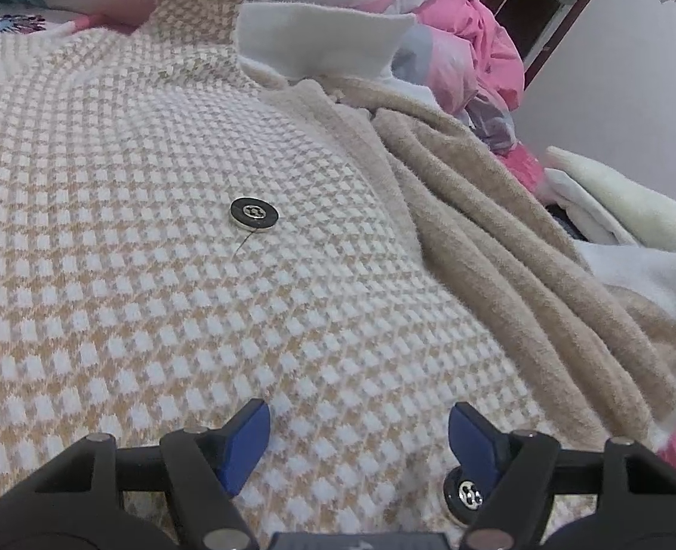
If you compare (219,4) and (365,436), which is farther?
(219,4)

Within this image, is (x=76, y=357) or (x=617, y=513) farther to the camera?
(x=76, y=357)

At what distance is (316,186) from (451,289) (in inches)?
4.37

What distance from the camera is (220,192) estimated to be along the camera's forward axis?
0.250m

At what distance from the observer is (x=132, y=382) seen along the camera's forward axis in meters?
0.143

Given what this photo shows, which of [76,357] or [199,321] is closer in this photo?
[76,357]

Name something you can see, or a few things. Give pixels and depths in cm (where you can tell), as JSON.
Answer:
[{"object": "button", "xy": [468, 492]}, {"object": "checked coat", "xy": [128, 281], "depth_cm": 17.1}]

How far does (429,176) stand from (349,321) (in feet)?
0.670

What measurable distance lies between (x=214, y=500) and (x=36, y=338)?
0.105m

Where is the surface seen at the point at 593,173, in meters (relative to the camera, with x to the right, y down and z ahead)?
(0.294, -0.124, 0.455)

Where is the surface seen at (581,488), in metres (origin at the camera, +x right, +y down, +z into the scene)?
(0.056, 0.048, 0.084)

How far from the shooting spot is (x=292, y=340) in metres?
0.192

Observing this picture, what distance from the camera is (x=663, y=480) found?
66mm

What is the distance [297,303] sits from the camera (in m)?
0.210

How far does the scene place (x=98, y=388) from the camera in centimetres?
13.3

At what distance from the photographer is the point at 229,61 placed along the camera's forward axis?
380mm

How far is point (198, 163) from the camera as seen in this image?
25.8 cm

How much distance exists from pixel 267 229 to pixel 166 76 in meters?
0.188
